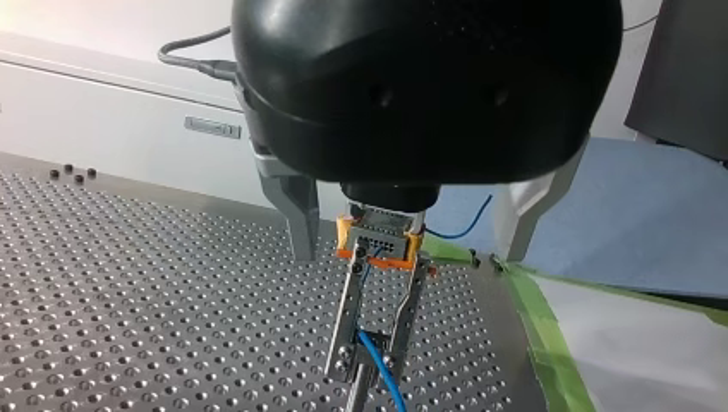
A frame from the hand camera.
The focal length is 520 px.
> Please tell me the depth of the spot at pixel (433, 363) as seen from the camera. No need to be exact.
44 centimeters
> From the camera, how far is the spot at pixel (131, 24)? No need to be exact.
125 centimeters
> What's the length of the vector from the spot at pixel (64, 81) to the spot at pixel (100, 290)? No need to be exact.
84 centimeters
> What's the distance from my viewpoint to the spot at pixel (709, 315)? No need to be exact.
68 centimeters
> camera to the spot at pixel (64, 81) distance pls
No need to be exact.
107 centimeters
